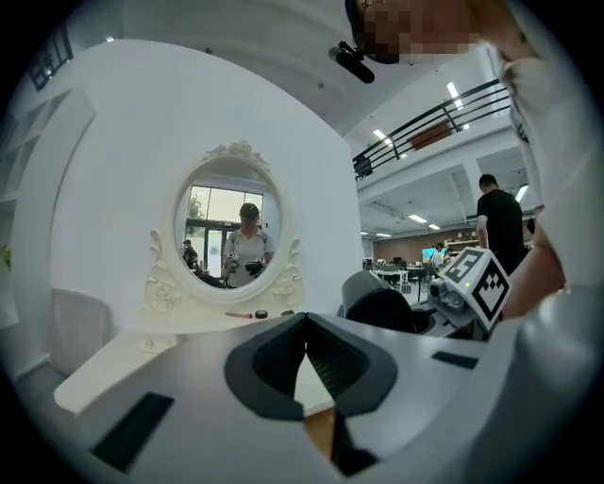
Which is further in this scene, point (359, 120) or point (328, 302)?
point (359, 120)

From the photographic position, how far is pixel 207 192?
0.516 meters

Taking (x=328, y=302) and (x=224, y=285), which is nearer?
(x=224, y=285)

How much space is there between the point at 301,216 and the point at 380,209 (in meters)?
3.699

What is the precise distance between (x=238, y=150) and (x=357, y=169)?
11.574 ft

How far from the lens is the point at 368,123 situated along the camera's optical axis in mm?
3266

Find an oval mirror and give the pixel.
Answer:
[231, 223]

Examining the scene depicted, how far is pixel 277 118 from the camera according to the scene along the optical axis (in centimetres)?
67.4

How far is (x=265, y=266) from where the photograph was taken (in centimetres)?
59.2

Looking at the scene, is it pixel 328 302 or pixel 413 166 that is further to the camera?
pixel 413 166

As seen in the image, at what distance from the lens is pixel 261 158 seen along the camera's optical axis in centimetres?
59.1

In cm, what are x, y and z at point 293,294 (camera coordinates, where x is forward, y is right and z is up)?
(61.0, -4.2, -23.1)

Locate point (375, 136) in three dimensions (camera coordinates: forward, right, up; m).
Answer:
(3.612, 2.296, 3.357)

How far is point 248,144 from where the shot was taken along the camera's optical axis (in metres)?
0.562

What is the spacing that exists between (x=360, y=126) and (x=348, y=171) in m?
4.140

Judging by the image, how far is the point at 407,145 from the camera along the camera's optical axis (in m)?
2.109

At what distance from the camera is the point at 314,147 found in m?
0.797
